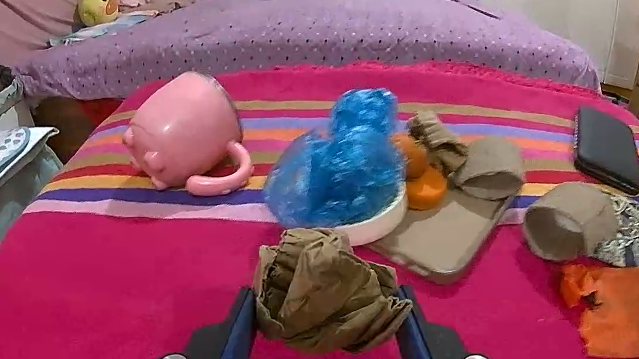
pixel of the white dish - (377, 225)
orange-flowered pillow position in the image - Orange-flowered pillow not found
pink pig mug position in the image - (182, 133)
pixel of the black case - (608, 151)
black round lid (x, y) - Can't see any black round lid
